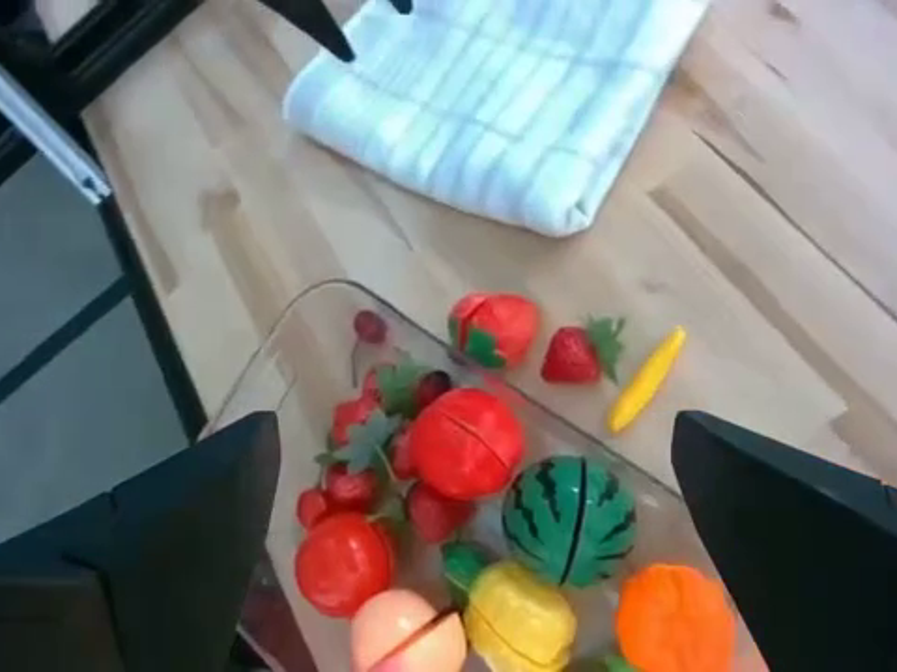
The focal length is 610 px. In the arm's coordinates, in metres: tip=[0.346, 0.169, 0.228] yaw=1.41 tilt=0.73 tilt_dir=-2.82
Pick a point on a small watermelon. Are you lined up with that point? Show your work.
Small watermelon: pixel (572, 519)
Going straight down, the gripper lands at: (633, 480)
Error right in the picture ≈ -0.020 m
Error up in the picture ≈ -0.018 m
Picture right, in the arm's axes = (cos(yaw), sin(yaw)) = (cos(1.41), sin(1.41)) = (0.160, 0.987)
Picture up, in the arm's axes = (-sin(yaw), cos(yaw)) = (-0.987, 0.160)
Move = error right × picture right + error up × picture up = -0.020 × (0.160, 0.987) + (-0.018) × (-0.987, 0.160) = (0.015, -0.023) m
New position = tip + move = (0.346, 0.169) + (0.015, -0.023) = (0.361, 0.146) m
Length of the move = √(0.015² + (-0.023)²) = 0.027 m
Lined up (within 0.02 m)? 0.027 ≥ 0.02, so no
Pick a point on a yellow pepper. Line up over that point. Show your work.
Yellow pepper: pixel (647, 376)
Going straight down, the gripper lands at: (633, 480)
Error right in the picture ≈ 0.013 m
Error up in the picture ≈ 0.054 m
Picture right, in the arm's axes = (cos(yaw), sin(yaw)) = (cos(1.41), sin(1.41)) = (0.160, 0.987)
Picture up, in the arm's axes = (-sin(yaw), cos(yaw)) = (-0.987, 0.160)
Move = error right × picture right + error up × picture up = 0.013 × (0.160, 0.987) + 0.054 × (-0.987, 0.160) = (-0.051, 0.021) m
New position = tip + move = (0.346, 0.169) + (-0.051, 0.021) = (0.295, 0.190) m
Length of the move = √((-0.051)² + 0.021²) = 0.055 m
Lined up already (within 0.02 m)? 0.055 ≥ 0.02, so no
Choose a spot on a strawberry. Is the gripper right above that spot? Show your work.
Strawberry: pixel (585, 350)
Going straight down, the gripper lands at: (633, 480)
Error right in the picture ≈ -0.016 m
Error up in the picture ≈ 0.067 m
Picture right, in the arm's axes = (cos(yaw), sin(yaw)) = (cos(1.41), sin(1.41)) = (0.160, 0.987)
Picture up, in the arm's axes = (-sin(yaw), cos(yaw)) = (-0.987, 0.160)
Move = error right × picture right + error up × picture up = -0.016 × (0.160, 0.987) + 0.067 × (-0.987, 0.160) = (-0.069, -0.005) m
New position = tip + move = (0.346, 0.169) + (-0.069, -0.005) = (0.277, 0.164) m
Length of the move = √((-0.069)² + (-0.005)²) = 0.069 m
Lined up (within 0.02 m)? 0.069 ≥ 0.02, so no
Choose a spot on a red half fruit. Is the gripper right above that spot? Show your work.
Red half fruit: pixel (492, 327)
Going straight down, the gripper lands at: (633, 480)
Error right in the picture ≈ -0.063 m
Error up in the picture ≈ 0.080 m
Picture right, in the arm's axes = (cos(yaw), sin(yaw)) = (cos(1.41), sin(1.41)) = (0.160, 0.987)
Picture up, in the arm's axes = (-sin(yaw), cos(yaw)) = (-0.987, 0.160)
Move = error right × picture right + error up × picture up = -0.063 × (0.160, 0.987) + 0.080 × (-0.987, 0.160) = (-0.089, -0.049) m
New position = tip + move = (0.346, 0.169) + (-0.089, -0.049) = (0.257, 0.120) m
Length of the move = √((-0.089)² + (-0.049)²) = 0.102 m
Lined up (within 0.02 m)? 0.102 ≥ 0.02, so no
